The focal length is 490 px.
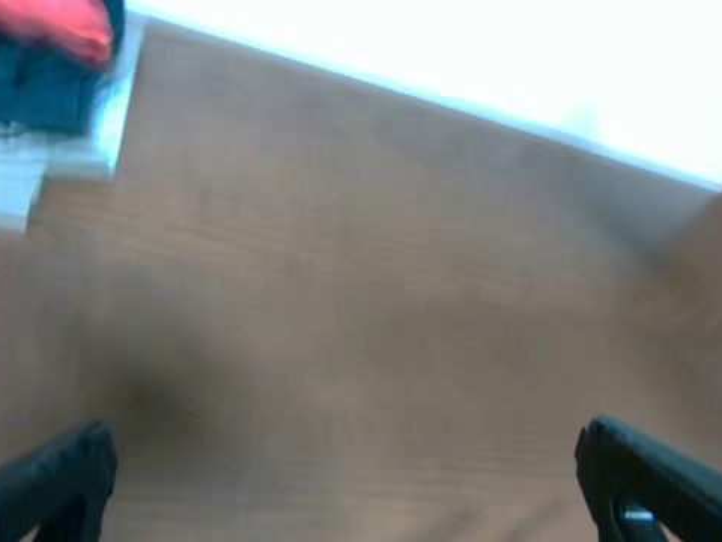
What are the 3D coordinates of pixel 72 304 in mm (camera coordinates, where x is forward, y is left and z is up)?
(294, 177, -21)

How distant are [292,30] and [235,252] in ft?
1.16

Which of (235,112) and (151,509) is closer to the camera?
(151,509)

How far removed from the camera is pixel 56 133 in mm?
335

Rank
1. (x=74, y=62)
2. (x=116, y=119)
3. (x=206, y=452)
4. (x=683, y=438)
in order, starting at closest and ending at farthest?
(x=206, y=452) → (x=74, y=62) → (x=116, y=119) → (x=683, y=438)

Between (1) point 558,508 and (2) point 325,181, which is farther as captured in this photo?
(2) point 325,181

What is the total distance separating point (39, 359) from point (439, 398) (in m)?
0.26

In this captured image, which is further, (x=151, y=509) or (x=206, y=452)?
(x=206, y=452)

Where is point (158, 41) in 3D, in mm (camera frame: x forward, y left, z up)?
(490, 207, 234)

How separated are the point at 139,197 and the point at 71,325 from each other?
0.12 m

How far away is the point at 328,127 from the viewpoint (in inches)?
20.59

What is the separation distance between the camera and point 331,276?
39.7 cm

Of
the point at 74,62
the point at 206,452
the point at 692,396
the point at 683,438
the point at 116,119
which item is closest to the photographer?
the point at 206,452

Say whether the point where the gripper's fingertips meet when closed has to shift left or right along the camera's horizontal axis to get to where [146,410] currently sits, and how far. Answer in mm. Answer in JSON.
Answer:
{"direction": "left", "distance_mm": 119}

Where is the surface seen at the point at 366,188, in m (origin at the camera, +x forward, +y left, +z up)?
(0.487, -0.005, 0.081)

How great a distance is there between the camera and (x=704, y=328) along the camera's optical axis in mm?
603

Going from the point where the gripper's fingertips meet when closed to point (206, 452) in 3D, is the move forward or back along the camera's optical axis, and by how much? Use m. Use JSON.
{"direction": "forward", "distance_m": 0.180}

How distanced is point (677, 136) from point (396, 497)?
829mm

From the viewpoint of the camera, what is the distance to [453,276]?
1.516ft

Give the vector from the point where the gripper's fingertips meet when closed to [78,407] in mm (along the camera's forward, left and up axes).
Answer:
(166, 151, -41)

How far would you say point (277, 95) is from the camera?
1.708 feet

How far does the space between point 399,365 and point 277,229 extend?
147mm

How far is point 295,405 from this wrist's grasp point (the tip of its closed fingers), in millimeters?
230

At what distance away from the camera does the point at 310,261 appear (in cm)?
39.8

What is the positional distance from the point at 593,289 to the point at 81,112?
520 mm

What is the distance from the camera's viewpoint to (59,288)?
0.30 metres

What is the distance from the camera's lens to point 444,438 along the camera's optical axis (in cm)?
34.9
